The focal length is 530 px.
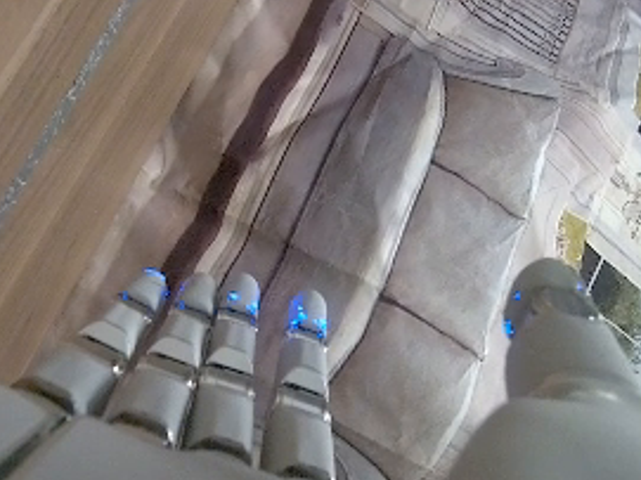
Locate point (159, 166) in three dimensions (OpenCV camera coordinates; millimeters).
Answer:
(-200, -80, 654)

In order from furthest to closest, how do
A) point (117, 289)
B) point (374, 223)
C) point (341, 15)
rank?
1. point (341, 15)
2. point (374, 223)
3. point (117, 289)

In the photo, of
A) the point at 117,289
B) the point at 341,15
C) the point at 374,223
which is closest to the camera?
the point at 117,289

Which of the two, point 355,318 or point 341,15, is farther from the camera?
point 341,15

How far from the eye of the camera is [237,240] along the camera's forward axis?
62.5cm

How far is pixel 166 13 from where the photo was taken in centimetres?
49.0

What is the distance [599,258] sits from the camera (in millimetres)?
824

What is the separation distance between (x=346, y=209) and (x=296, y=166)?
79 mm

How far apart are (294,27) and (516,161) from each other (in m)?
0.337

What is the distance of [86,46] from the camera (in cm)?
35.9

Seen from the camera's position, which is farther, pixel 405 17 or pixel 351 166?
pixel 405 17

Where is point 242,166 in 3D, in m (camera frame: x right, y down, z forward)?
(-0.098, -0.078, 0.655)

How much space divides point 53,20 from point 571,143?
0.701m

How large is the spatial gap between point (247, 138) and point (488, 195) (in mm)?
313

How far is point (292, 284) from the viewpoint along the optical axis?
608 mm

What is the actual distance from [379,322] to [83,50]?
1.278ft

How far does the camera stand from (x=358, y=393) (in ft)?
1.926

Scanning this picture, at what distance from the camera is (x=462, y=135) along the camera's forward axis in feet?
2.410

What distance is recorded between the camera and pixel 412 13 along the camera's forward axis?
844mm

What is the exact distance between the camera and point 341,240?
63.7cm

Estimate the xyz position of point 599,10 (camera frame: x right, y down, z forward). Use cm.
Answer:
(43.8, -32.7, 95.9)

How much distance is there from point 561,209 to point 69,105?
0.640 meters

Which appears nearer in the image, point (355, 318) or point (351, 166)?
point (355, 318)
